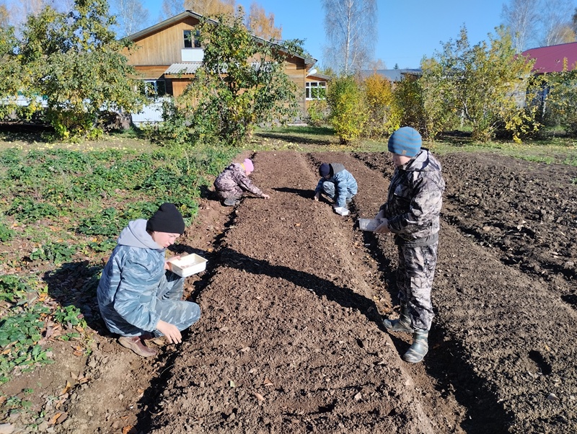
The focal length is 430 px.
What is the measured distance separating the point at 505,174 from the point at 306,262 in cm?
699

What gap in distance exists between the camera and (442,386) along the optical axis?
3.36 metres

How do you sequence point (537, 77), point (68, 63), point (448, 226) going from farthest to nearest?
point (537, 77) → point (68, 63) → point (448, 226)

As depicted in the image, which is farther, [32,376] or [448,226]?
[448,226]

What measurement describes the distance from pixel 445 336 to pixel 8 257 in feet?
14.7

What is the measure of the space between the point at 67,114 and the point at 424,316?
51.0 ft

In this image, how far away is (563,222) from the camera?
6.53 meters

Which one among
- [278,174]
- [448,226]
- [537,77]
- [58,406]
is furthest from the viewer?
[537,77]

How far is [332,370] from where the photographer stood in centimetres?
315

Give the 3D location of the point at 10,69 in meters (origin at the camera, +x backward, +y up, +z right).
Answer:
(-14.27, 4.95, -9.33)

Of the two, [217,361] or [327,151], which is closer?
[217,361]

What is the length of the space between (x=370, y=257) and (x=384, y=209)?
2.31 meters

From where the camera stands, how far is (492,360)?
340cm

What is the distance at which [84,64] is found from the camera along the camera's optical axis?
14.4 meters

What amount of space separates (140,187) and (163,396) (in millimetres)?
5662

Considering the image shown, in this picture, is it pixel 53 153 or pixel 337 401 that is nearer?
pixel 337 401

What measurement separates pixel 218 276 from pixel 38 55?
49.3 feet

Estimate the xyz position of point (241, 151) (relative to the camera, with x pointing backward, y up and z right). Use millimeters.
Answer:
(-14219, 2181, -1555)

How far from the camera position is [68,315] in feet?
11.5

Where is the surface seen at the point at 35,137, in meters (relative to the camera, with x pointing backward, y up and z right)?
(-16.89, 3.16, -10.03)

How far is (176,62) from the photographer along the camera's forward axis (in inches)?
1034

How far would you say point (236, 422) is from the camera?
8.65ft

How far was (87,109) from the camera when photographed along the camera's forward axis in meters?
15.4
